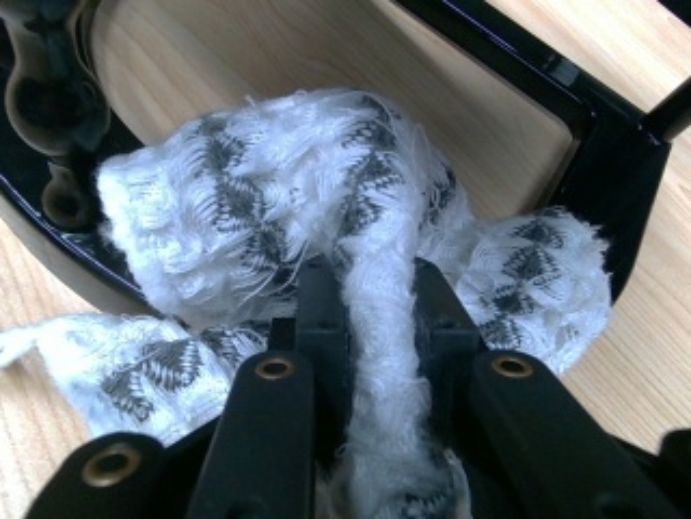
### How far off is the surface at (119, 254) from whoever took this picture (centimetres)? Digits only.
9.4

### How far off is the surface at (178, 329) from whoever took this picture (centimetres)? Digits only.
8.9

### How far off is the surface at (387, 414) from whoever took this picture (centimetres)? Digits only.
7.5

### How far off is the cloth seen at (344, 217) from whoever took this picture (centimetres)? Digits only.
9.1

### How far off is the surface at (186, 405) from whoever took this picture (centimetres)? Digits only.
8.1

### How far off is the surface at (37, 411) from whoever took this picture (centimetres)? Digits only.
9.9

